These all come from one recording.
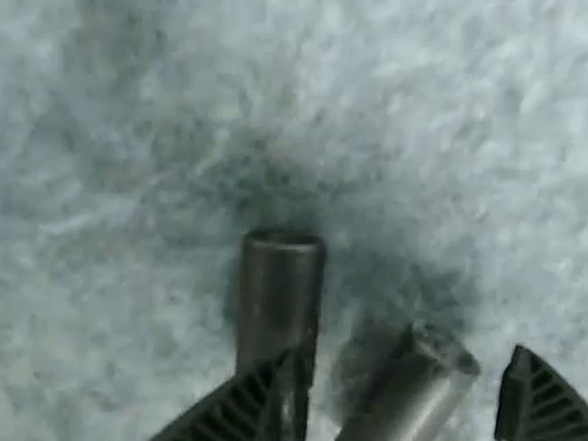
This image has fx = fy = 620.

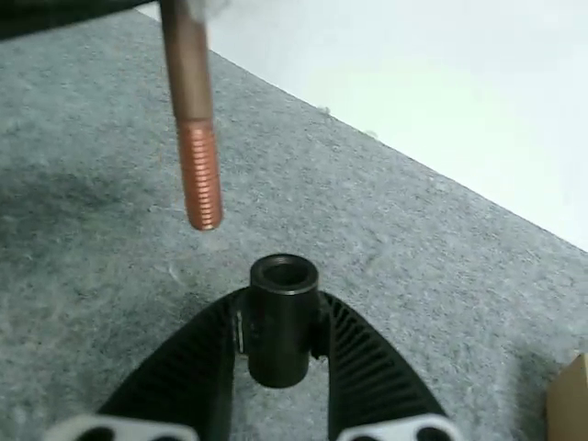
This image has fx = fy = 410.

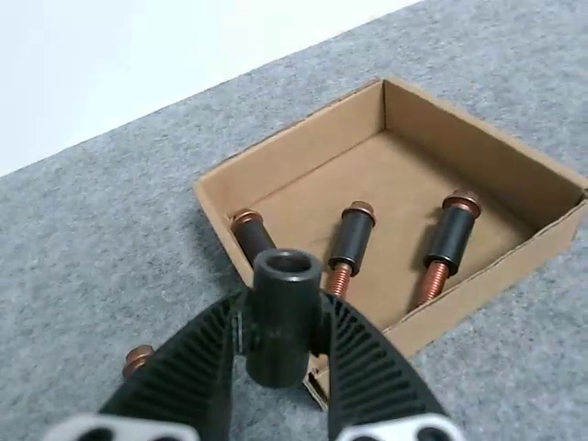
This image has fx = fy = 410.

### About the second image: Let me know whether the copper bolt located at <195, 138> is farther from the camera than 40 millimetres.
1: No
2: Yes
2: Yes

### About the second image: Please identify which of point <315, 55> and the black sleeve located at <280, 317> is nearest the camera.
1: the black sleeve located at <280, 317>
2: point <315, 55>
1: the black sleeve located at <280, 317>

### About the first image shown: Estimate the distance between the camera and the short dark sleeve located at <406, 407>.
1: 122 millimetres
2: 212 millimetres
1: 122 millimetres

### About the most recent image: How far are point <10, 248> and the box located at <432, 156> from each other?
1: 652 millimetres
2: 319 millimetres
2: 319 millimetres

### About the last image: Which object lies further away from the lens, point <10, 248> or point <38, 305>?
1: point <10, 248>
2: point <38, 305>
1: point <10, 248>

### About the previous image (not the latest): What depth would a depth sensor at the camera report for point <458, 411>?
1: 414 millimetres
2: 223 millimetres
2: 223 millimetres

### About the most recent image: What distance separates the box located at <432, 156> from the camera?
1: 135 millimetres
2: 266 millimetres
2: 266 millimetres

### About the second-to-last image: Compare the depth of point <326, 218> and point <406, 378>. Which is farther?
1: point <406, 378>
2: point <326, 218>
2: point <326, 218>

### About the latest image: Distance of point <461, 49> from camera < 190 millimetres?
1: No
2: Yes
1: No

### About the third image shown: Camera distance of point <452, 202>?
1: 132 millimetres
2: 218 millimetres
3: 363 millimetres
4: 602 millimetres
2: 218 millimetres

